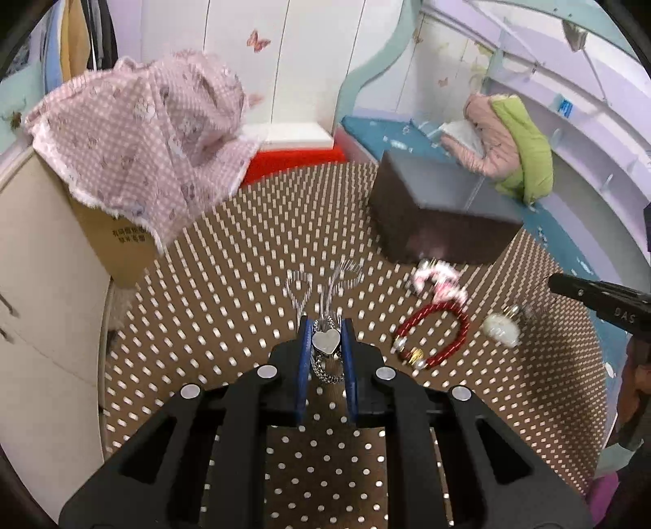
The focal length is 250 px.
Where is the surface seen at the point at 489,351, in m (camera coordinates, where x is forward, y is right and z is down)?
(0.170, 0.140, 0.077)

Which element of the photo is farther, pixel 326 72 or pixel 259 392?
pixel 326 72

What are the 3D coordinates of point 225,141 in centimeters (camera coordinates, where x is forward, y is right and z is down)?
(96.0, -44.7, -54.0)

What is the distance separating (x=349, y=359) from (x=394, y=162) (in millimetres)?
186

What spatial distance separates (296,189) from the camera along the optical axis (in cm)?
27.3

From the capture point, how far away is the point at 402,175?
7.59 inches

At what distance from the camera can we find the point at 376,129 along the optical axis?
1.27 meters

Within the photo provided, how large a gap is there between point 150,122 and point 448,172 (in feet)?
2.13

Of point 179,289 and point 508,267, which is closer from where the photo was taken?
point 179,289

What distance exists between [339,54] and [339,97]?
275 millimetres

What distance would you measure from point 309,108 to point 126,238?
1162mm

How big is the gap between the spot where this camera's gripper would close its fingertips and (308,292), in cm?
5.8

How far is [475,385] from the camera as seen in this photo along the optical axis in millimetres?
149

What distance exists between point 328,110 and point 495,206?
4.568ft

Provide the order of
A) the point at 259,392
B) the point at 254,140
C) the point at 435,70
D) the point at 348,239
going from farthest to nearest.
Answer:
the point at 435,70
the point at 254,140
the point at 348,239
the point at 259,392

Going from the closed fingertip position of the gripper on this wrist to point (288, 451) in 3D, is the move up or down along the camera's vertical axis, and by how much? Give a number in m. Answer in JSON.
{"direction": "down", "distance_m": 0.072}

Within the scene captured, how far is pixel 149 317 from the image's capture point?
0.15 metres

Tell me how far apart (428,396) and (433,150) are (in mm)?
1461

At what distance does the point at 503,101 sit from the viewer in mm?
879

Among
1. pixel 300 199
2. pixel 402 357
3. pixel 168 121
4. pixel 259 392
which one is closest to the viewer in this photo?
pixel 259 392

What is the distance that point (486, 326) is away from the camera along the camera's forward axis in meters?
0.18

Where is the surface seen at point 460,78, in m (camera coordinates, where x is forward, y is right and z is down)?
(1.228, 0.967, -1.320)

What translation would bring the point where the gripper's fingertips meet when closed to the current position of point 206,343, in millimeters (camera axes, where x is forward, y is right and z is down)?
(15, -79, 19)

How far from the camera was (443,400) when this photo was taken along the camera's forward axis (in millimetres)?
63

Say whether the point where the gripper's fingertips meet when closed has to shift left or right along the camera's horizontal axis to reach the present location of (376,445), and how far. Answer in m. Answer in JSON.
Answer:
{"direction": "right", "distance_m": 0.031}

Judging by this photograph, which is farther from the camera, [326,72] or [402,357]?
[326,72]

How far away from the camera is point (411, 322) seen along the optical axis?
174 millimetres
